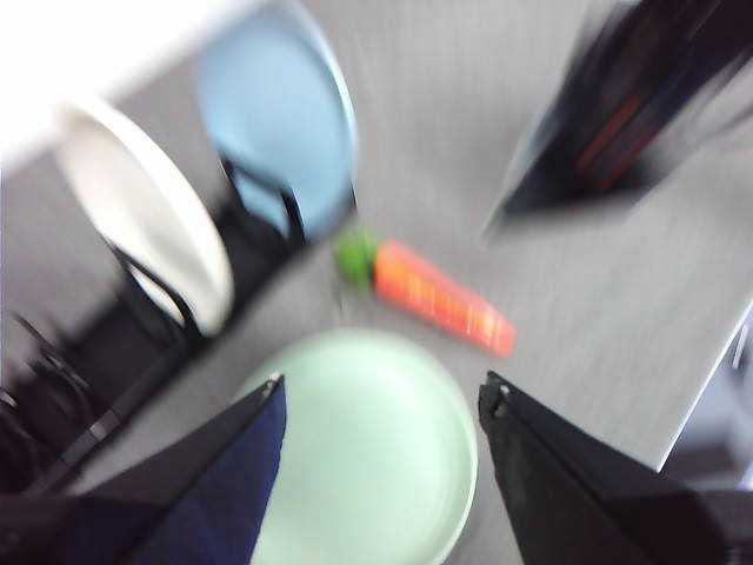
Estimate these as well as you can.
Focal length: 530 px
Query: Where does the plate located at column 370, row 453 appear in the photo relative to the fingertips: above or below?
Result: Below
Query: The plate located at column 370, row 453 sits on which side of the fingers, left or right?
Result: Left
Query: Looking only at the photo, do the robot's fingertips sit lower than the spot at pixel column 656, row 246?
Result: Yes
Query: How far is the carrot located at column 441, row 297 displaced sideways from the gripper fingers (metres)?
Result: 0.052 metres to the right
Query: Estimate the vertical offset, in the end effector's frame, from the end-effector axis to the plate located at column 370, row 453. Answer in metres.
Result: 0.209 metres down
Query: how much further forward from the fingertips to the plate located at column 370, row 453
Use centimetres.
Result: 24.2 centimetres
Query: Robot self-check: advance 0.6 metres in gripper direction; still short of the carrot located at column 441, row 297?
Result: No
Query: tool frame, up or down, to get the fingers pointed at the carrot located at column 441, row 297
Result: Down
